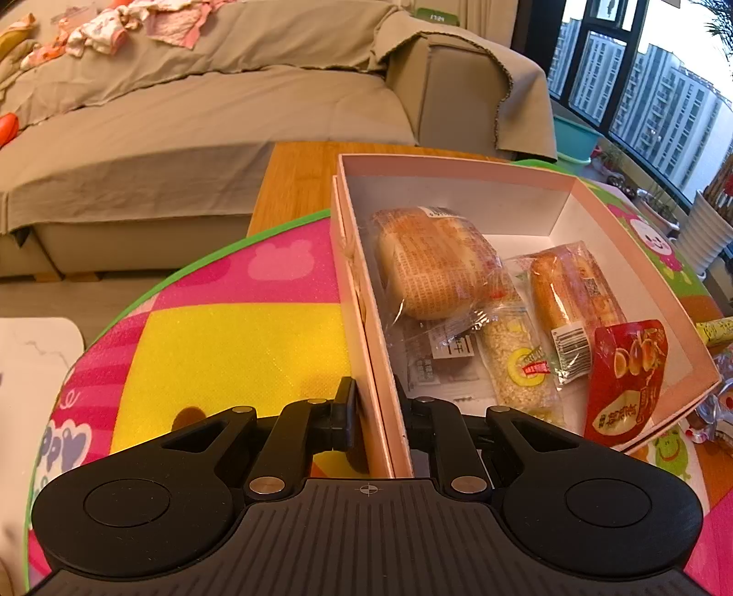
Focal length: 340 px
distance to the pink open box at (x=458, y=162) minus distance to the red snack packet at (x=628, y=375) (meters) ... 0.068
the spot at (x=191, y=165) distance from viewpoint (meters) ... 0.606
camera depth of the wooden table at (x=298, y=179) (meters) ... 0.322
